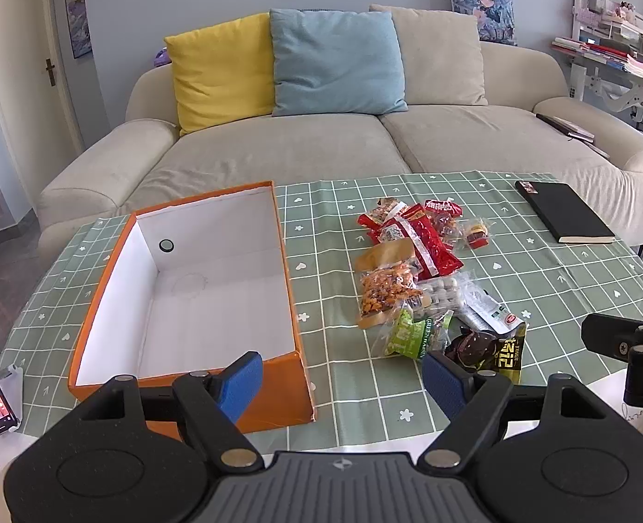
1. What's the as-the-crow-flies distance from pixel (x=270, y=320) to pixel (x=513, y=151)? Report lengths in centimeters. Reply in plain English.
Going straight from pixel (x=270, y=320) to pixel (x=513, y=151) covers 75.8 cm.
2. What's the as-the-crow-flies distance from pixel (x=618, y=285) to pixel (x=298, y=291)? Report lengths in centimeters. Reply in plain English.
Going straight from pixel (x=618, y=285) to pixel (x=298, y=291) covers 49.5 cm.
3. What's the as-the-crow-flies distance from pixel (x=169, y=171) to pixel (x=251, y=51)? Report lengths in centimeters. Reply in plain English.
Going straight from pixel (x=169, y=171) to pixel (x=251, y=51) covers 53.7 cm.
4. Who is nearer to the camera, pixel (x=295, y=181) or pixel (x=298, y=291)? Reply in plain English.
Measured from the camera, the closer of pixel (x=295, y=181) and pixel (x=298, y=291) is pixel (x=298, y=291).
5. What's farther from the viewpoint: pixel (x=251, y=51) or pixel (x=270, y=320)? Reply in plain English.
Seen from the camera, of pixel (x=251, y=51) and pixel (x=270, y=320) the further one is pixel (x=251, y=51).
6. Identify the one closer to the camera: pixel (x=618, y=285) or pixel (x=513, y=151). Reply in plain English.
Of pixel (x=618, y=285) and pixel (x=513, y=151), the one in front from the camera's view is pixel (x=618, y=285).
